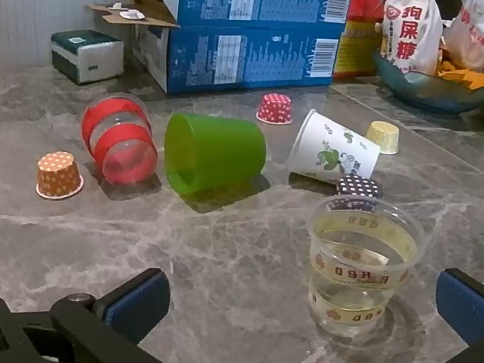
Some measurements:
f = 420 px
Input: Which would a vertical shutter slit moving right-to-left across the frame expose first, the green cup at 214,153 or the white pouch at 412,26?
Output: the white pouch
Input: In pixel coordinates, is x of the white pouch at 412,26 minus x of the green cup at 214,153 negative or positive?
Output: positive
Input: If both were identical tools, which would look smaller to this wrist camera, the white pouch at 412,26 or the green cup at 214,153?
Output: the white pouch
